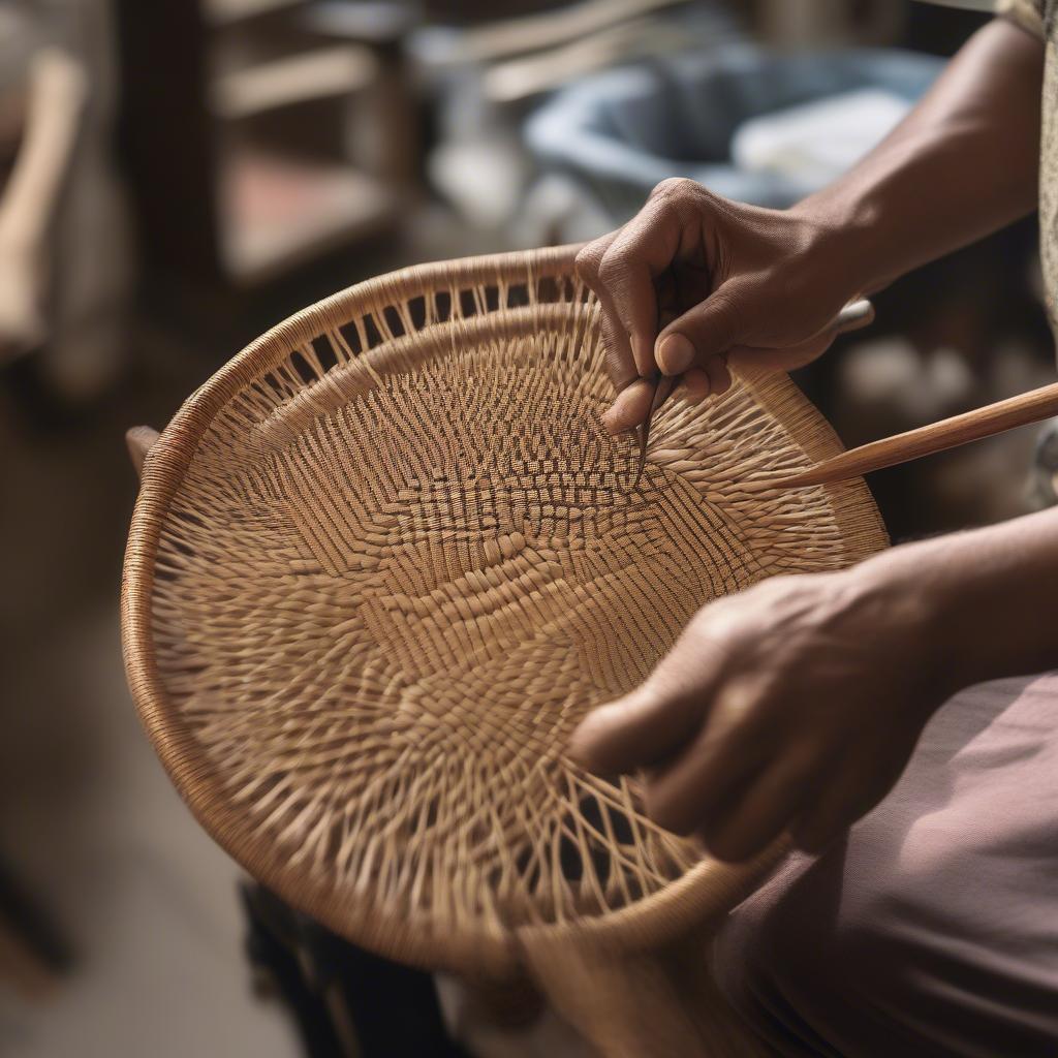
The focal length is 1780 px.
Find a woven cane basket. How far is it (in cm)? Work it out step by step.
Pixel: (450, 608)
Opposite edges: (340, 930), (567, 248)
Size in pixels = sqrt((567 - 340)**2 + (930 - 248)**2) = 719 px
Physical size ~ 34.0 cm
Distance = focal length * physical size / size in pixels = 1780 * 34.0 / 719 = 84.2 cm
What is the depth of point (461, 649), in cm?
83.5
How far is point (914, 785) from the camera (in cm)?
81.0
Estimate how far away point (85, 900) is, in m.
1.271
